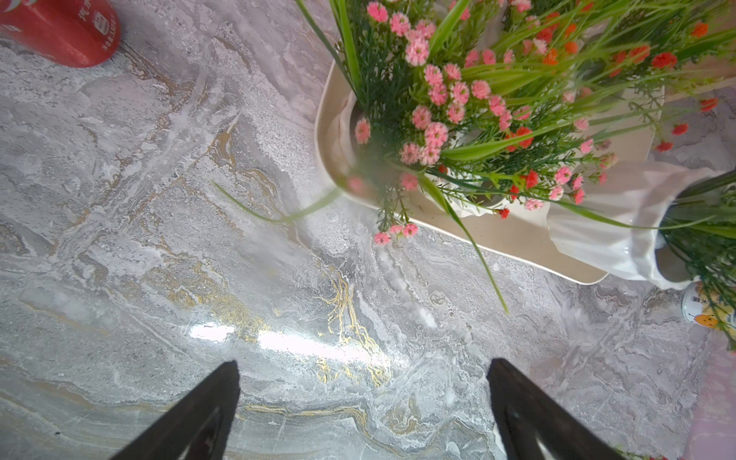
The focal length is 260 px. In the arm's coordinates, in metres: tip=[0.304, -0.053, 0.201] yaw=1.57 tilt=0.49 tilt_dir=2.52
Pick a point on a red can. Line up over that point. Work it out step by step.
Red can: at (67, 29)
Where the gripper would land: (312, 263)
Gap right in the picture ≈ -0.162 m
Gap up in the picture ≈ 0.167 m
Picture right, in the arm's axes = (cos(yaw), sin(yaw)) = (cos(1.57), sin(1.57)) = (0.001, 1.000)
Picture up, in the arm's axes = (-sin(yaw), cos(yaw)) = (-1.000, 0.001)
Move = gap right · picture right + gap up · picture up = -0.162 · (0.001, 1.000) + 0.167 · (-1.000, 0.001) = (-0.167, -0.162) m
New position = tip + move = (0.304, -0.053) + (-0.167, -0.162) = (0.137, -0.215) m
Length of the move = √((-0.167)² + (-0.162)²) = 0.233 m
Lined up before moving (within 0.02 m)? 0.233 ≥ 0.02, so no
